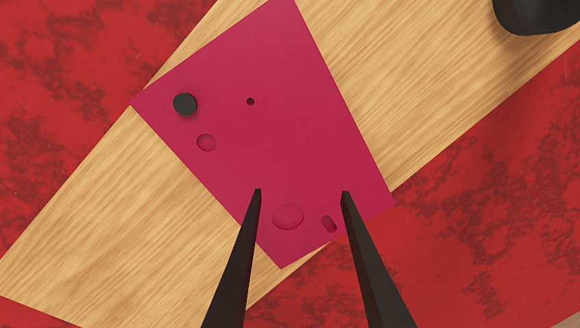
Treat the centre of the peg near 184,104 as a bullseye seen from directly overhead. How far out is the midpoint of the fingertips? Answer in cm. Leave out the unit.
10.0
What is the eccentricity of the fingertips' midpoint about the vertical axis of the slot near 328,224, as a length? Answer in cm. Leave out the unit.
8.2
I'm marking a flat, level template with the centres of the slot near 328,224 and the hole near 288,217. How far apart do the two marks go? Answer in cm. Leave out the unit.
4.5
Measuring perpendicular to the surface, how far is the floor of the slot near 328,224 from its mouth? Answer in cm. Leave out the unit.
0.7
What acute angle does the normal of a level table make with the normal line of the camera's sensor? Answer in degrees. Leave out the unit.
24
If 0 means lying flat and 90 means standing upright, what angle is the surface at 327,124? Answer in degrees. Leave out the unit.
0
